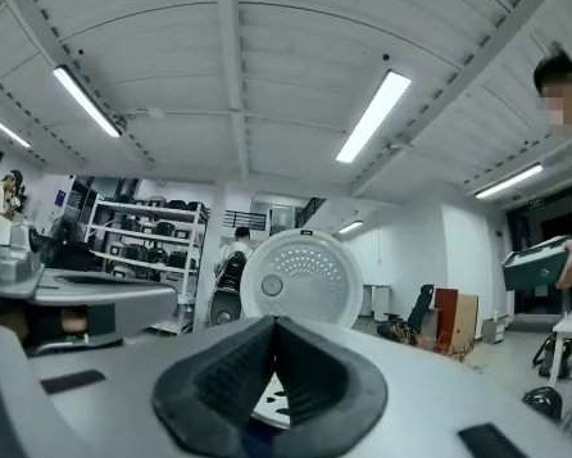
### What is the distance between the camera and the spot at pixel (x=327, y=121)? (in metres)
That's 2.064 m.

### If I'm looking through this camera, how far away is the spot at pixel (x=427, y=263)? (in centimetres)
Roughly 287.3 cm from the viewpoint.

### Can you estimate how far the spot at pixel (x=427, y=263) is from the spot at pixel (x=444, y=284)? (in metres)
roughly 0.476 m

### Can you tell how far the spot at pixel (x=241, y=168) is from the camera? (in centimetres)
That's 297.5 cm.

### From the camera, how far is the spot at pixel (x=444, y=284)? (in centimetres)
The camera is 247.9 cm from the spot at pixel (x=444, y=284).

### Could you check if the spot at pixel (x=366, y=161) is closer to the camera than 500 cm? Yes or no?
Yes

